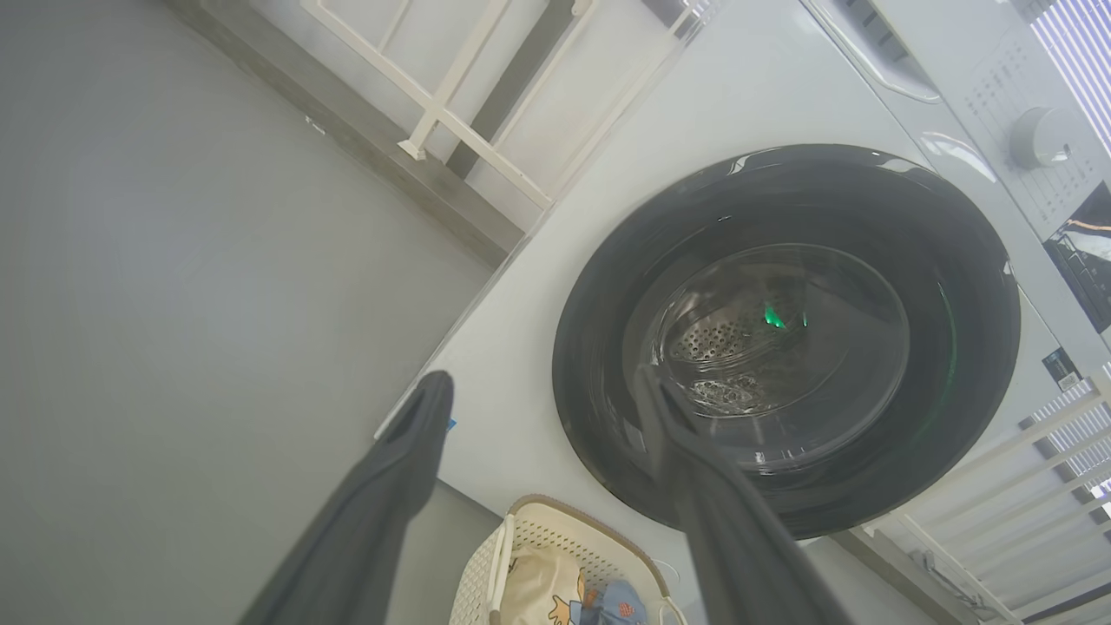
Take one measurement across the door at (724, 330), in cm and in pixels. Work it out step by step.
True size ≈ 46.3 cm
Edge pixels: (561, 313), (1013, 362)
Apparent size = √((1013 − 561)² + (362 − 313)²) = 455 px
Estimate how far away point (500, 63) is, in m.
1.146
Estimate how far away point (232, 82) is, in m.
1.065
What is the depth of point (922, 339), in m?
0.442
